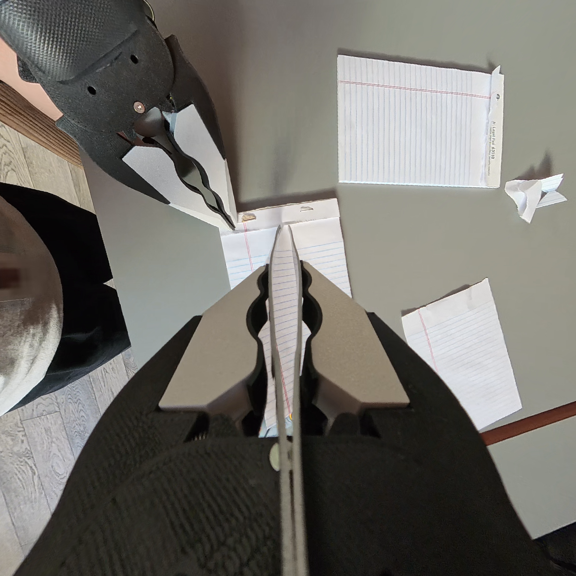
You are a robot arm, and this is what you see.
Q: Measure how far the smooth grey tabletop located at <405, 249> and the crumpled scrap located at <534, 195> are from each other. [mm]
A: 180 millimeters.
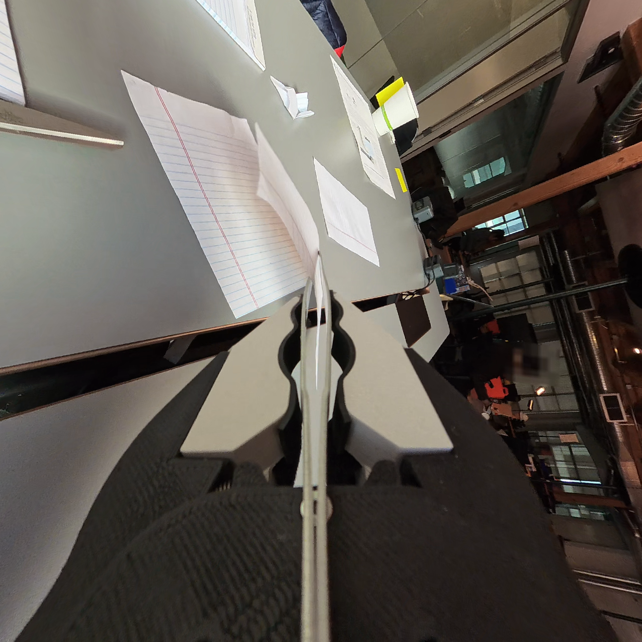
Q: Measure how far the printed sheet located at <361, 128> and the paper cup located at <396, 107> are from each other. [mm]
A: 184 millimeters.
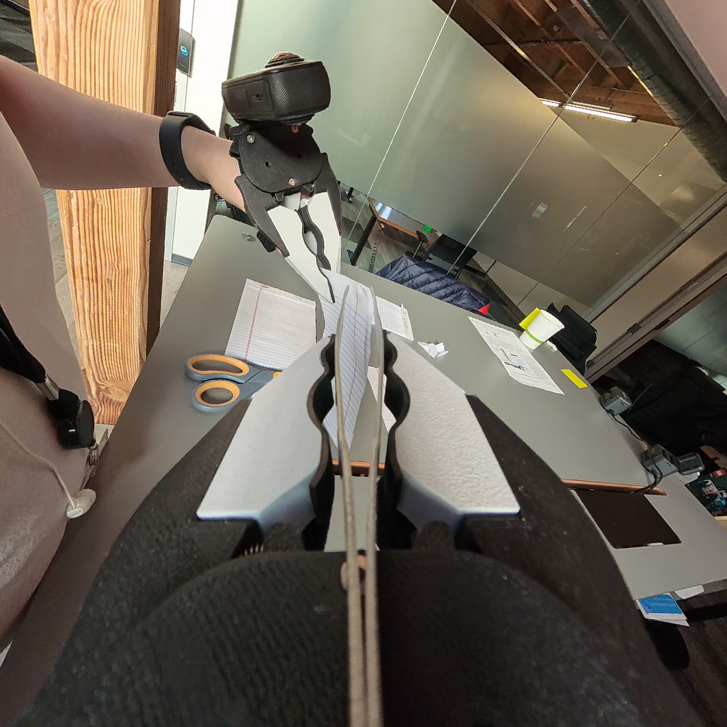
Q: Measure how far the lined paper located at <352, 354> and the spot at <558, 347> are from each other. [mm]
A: 1995 millimeters.
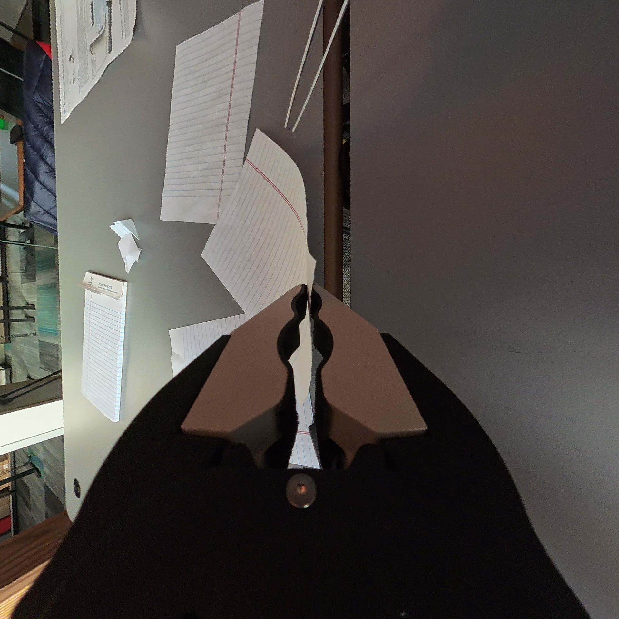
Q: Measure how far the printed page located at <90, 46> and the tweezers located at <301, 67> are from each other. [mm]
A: 434 millimeters.
